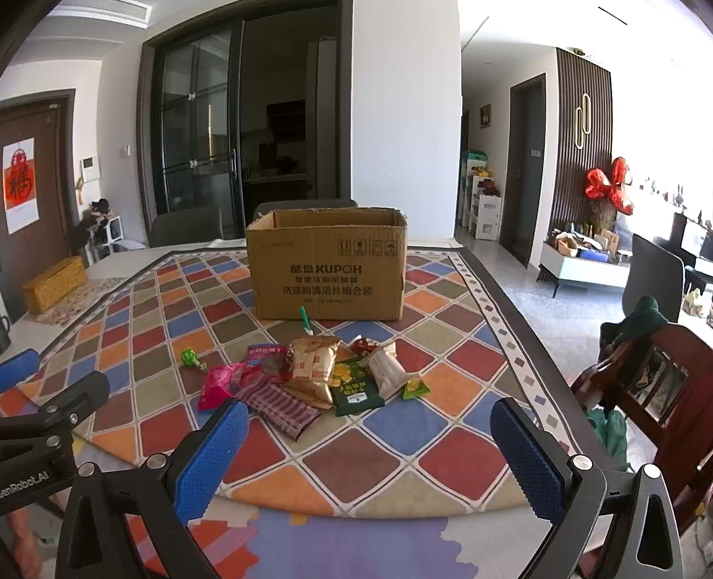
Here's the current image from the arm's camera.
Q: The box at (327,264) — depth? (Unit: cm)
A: The box at (327,264) sits about 41.0 centimeters away.
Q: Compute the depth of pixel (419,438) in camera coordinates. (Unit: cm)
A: 25.1 centimeters from the camera.
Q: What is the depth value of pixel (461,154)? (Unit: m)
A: About 3.908 meters.
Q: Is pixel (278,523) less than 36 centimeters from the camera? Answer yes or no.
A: yes
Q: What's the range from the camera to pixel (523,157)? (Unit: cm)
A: About 288.4 centimeters from the camera.
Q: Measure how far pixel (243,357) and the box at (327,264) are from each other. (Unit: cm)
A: Best guess: 17.5 centimeters.
